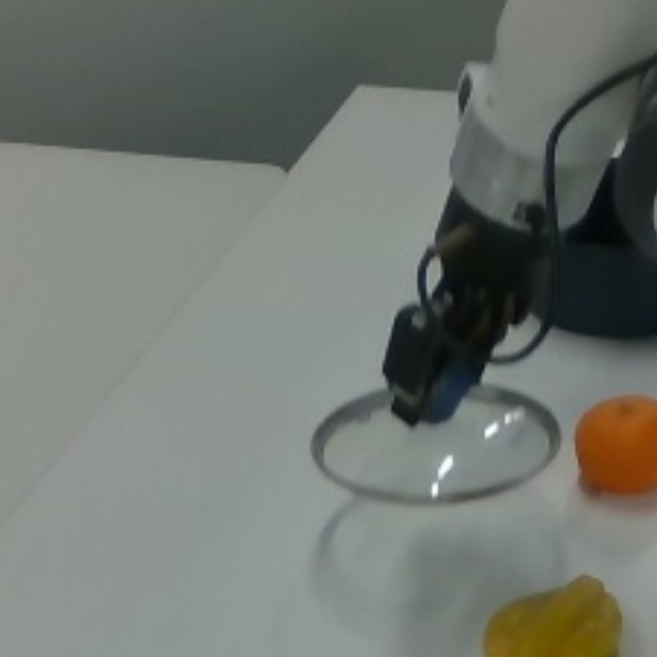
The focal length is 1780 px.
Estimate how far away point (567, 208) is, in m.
1.026
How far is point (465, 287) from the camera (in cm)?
107.8
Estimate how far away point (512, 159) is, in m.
1.000
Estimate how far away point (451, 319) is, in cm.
109.6
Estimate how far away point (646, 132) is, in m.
0.902
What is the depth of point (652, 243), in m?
0.936
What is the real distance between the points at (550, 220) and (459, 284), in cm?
7.4
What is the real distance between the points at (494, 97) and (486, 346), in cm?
22.0
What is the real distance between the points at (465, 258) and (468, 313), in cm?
4.9
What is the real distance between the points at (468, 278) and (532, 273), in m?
0.038
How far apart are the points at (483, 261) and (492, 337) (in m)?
0.120
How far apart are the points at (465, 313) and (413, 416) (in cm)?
8.7
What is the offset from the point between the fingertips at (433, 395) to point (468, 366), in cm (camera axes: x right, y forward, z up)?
2.5, 1.0, 2.1
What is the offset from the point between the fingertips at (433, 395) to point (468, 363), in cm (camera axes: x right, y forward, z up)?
2.4, 0.9, 2.2
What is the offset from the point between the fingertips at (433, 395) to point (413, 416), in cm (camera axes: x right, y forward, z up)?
-1.6, -3.0, -1.6
